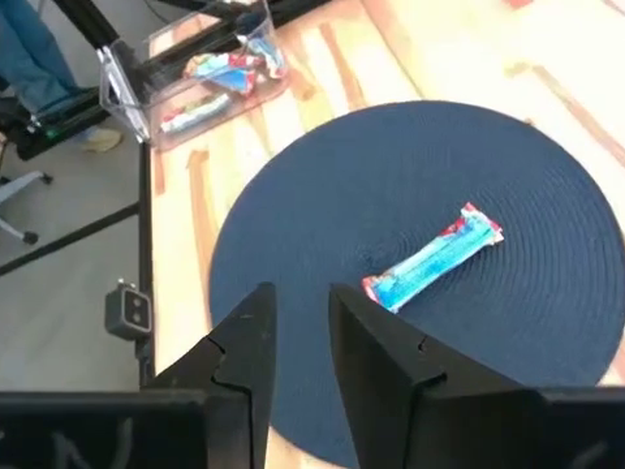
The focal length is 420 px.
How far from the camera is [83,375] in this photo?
1.467 meters

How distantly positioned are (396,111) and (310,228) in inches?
6.86

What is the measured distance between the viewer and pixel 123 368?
1.428 metres

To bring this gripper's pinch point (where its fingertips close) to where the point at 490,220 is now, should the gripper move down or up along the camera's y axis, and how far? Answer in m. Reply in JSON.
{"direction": "up", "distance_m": 0.030}

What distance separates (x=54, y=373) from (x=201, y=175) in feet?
4.611

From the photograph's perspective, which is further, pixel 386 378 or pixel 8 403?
pixel 386 378

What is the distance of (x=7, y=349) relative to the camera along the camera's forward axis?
65.24 inches

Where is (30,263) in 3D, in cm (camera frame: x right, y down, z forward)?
(-133.6, 13.9, 187.8)

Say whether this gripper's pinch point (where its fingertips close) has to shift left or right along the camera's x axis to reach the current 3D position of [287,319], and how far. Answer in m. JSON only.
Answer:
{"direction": "left", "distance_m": 0.025}

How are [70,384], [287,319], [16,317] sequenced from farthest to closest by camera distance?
[16,317] → [70,384] → [287,319]

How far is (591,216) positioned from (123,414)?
1.398 ft

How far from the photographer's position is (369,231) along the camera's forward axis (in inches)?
17.23

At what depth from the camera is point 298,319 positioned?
41.4 centimetres

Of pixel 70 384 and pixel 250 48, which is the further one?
pixel 70 384

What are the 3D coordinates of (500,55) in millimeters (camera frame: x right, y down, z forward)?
(211, -203, 498)

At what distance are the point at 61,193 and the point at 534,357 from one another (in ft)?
7.484

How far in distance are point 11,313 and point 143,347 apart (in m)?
1.760

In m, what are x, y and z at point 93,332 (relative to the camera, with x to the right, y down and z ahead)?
(-0.844, 0.378, 1.553)

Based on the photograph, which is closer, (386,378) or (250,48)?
(386,378)

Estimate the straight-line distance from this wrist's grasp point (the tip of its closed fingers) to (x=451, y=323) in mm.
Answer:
291

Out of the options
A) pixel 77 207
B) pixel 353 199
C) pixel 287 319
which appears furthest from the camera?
pixel 77 207

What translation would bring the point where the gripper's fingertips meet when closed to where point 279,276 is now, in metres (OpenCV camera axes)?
(-0.035, 0.026, 0.334)

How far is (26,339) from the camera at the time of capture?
165.0 centimetres

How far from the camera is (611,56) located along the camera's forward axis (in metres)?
0.451

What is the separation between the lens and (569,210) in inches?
15.20

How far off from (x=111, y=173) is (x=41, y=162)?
64.8 centimetres

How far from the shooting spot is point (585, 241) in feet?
1.213
